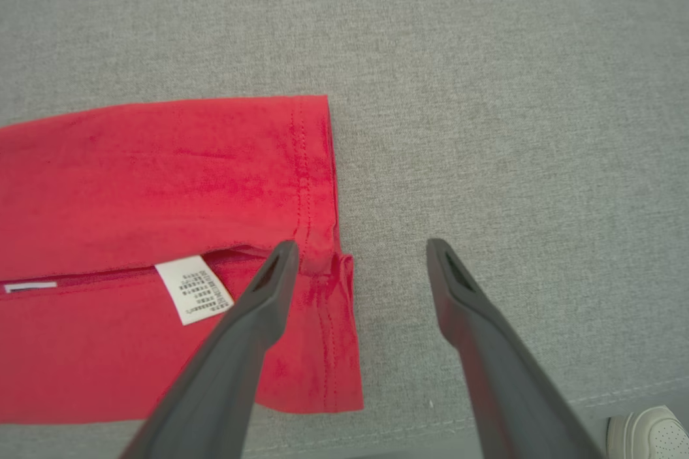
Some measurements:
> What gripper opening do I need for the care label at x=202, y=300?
about 2.3 cm
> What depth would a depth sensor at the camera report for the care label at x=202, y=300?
about 14.4 cm
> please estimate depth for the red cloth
about 14.9 cm
